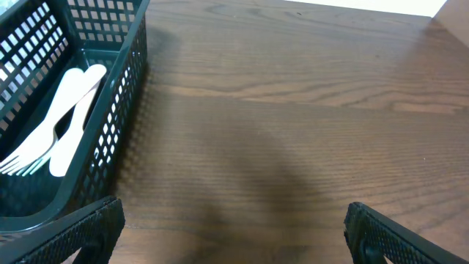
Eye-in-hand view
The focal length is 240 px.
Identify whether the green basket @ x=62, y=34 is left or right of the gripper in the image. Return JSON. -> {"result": "left"}
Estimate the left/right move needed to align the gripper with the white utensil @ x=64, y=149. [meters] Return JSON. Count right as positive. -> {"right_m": -0.160}
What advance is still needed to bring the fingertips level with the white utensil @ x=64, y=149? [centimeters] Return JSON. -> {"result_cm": 12.3}
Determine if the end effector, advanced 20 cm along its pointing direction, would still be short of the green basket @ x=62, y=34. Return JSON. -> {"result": true}
